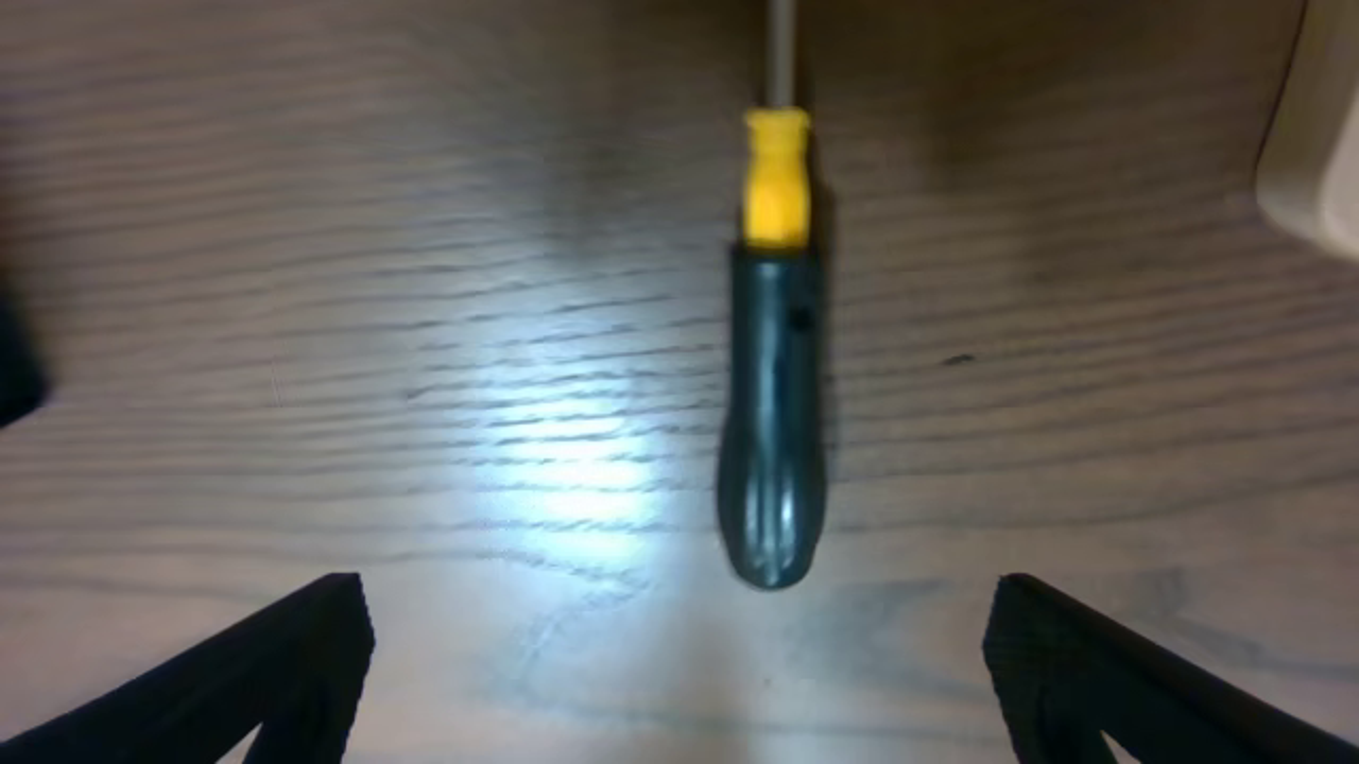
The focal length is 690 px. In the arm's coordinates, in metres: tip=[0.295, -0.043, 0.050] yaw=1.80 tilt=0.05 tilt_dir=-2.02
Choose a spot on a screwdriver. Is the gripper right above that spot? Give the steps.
Screwdriver: at (771, 459)
Spot straight below the gripper: (685, 421)
Error right in the image ≈ 0.018 m
Error up in the image ≈ 0.000 m
Image right, in the arm's axes = (cos(yaw), sin(yaw)) = (cos(1.80), sin(1.80)) = (-0.227, 0.974)
Image up, in the arm's axes = (-sin(yaw), cos(yaw)) = (-0.974, -0.227)
Move = error right × image right + error up × image up = 0.018 × (-0.227, 0.974) + 0.000 × (-0.974, -0.227) = (-0.004, 0.018) m
Goal = tip + move = (0.295, -0.043) + (-0.004, 0.018) = (0.291, -0.025) m
Length of the move = √((-0.004)² + 0.018²) = 0.018 m
Lined up (within 0.02 m)? 0.018 < 0.02, so yes
